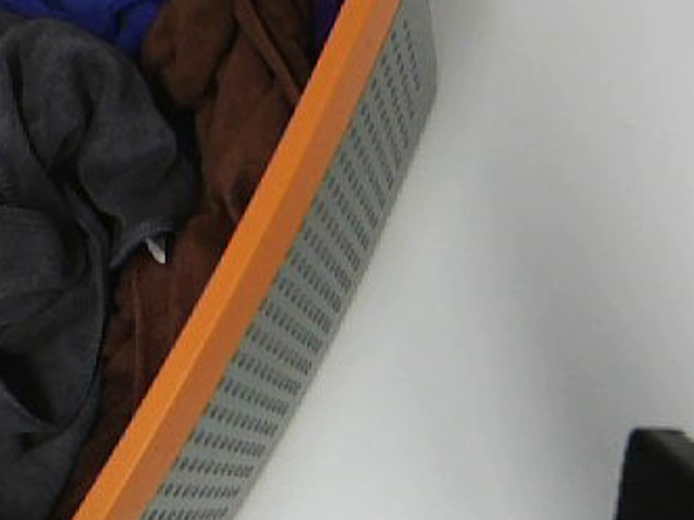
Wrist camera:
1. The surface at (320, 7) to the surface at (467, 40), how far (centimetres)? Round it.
Approximately 8 cm.
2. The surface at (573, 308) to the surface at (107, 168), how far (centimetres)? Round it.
Approximately 22 cm.
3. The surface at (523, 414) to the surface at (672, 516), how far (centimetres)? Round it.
Approximately 37 cm.
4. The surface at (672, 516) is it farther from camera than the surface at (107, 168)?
No.
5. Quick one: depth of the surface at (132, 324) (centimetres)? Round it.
Its depth is about 43 cm.
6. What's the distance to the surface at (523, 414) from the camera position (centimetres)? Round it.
About 47 cm from the camera.
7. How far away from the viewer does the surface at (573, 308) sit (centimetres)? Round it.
Looks like 48 cm.
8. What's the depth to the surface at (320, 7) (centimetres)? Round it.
Roughly 49 cm from the viewpoint.
